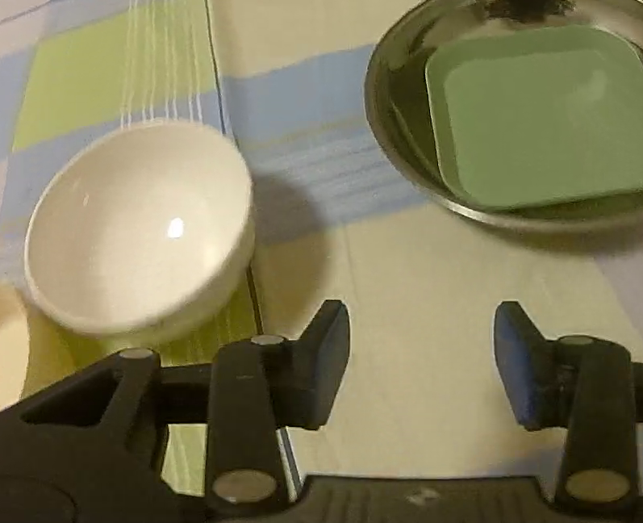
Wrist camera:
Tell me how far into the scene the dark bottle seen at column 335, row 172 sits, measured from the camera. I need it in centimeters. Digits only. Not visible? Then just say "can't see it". can't see it
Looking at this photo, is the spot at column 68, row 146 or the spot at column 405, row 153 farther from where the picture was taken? spot at column 68, row 146
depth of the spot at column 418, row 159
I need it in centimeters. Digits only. 31.8
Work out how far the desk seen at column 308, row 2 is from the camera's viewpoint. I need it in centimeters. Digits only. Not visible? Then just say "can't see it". 45.0
